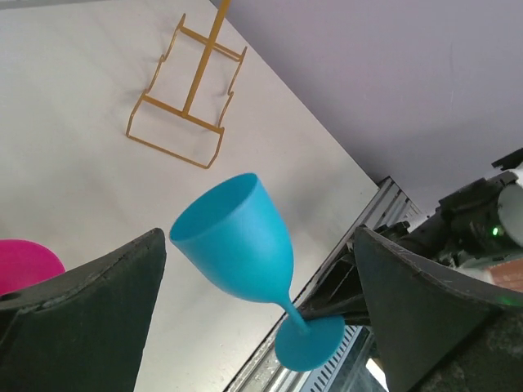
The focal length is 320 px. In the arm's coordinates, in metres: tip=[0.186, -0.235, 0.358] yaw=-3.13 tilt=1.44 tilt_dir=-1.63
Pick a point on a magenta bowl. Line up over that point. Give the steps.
Magenta bowl: at (24, 261)
Where the gripper would land: (140, 333)
Error right in the image ≈ -0.125 m
Error up in the image ≈ 0.032 m
Image right, in the arm's axes = (cos(yaw), sin(yaw)) = (cos(-3.13), sin(-3.13)) = (-1.000, -0.012)
Image up, in the arm's axes = (-sin(yaw), cos(yaw)) = (0.012, -1.000)
Move = error right · image right + error up · image up = -0.125 · (-1.000, -0.012) + 0.032 · (0.012, -1.000) = (0.125, -0.030) m
Target = tip + move = (0.186, -0.235) + (0.125, -0.030) = (0.311, -0.265) m
Length of the move = √(0.125² + (-0.030)²) = 0.129 m
Lined up to begin with (within 0.02 m)? 0.129 ≥ 0.02, so no
